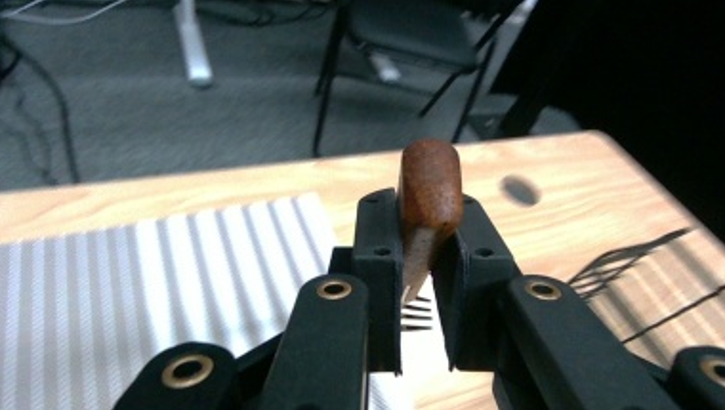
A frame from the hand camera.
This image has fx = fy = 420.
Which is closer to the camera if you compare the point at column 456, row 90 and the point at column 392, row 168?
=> the point at column 392, row 168
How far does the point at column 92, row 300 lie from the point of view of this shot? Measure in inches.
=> 11 inches
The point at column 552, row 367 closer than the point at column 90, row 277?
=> yep
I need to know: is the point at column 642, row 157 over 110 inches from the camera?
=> nope
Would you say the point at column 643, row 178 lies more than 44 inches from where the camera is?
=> nope
